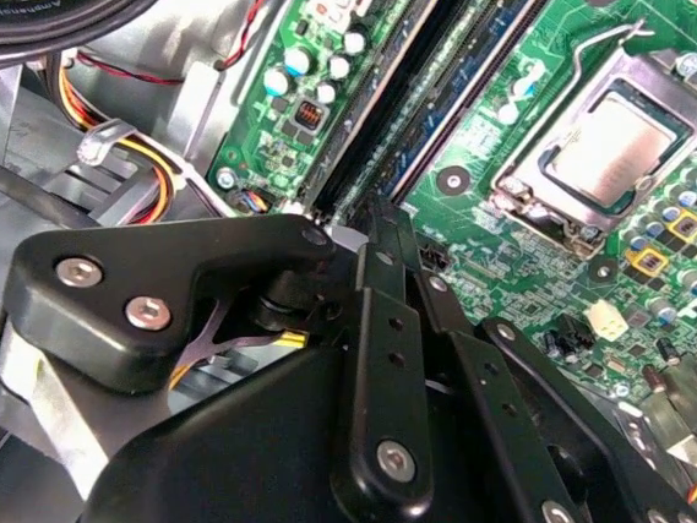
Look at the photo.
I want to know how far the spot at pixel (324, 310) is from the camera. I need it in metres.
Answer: approx. 0.112 metres
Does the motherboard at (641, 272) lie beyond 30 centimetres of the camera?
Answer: no
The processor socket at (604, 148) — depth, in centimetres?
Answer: approx. 16.5 centimetres
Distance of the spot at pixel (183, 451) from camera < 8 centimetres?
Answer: yes
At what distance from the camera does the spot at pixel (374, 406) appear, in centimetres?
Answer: approx. 7.2 centimetres
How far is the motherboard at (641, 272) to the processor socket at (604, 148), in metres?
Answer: approx. 0.062 metres
